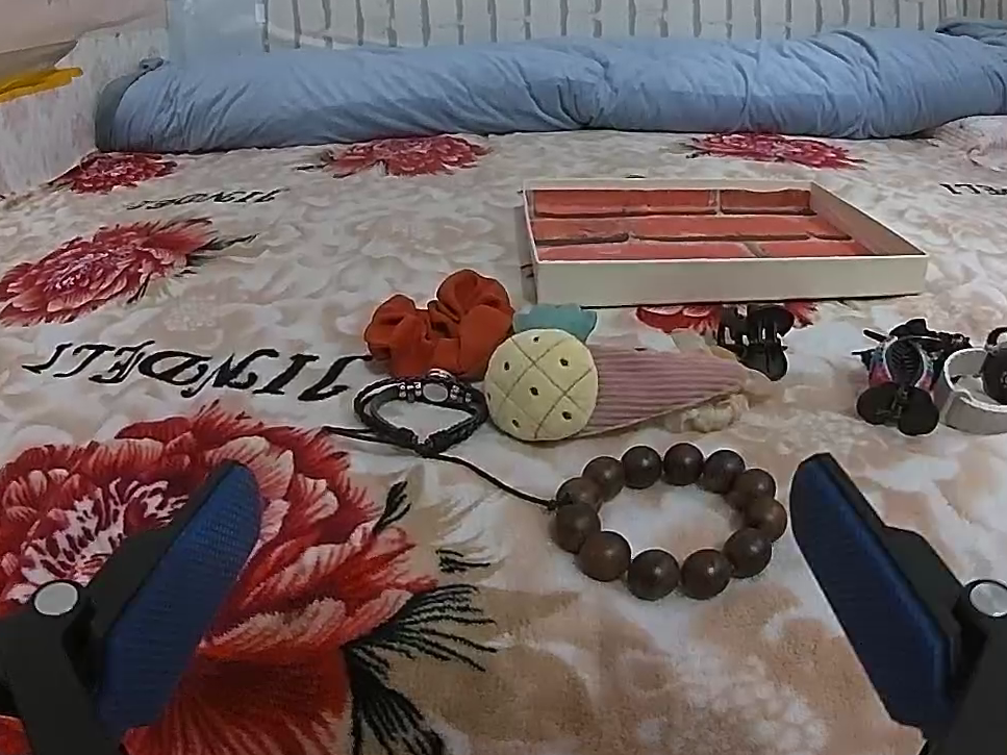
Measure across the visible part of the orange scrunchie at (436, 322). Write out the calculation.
Physical span: about 8.8 cm
Edge pixels: (375, 360), (514, 308)
Apparent span = sqrt((514 - 375)^2 + (360 - 308)^2) = 148 px
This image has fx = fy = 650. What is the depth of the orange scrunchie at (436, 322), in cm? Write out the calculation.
Depth = focal length * physical span / apparent span = 650 * 8.8 / 148 = 38.6 cm
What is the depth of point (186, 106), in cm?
106.5
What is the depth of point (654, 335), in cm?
41.9
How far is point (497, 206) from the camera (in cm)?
69.1
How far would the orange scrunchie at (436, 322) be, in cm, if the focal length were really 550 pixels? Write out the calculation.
Depth = focal length * physical span / apparent span = 550 * 8.8 / 148 = 32.7 cm
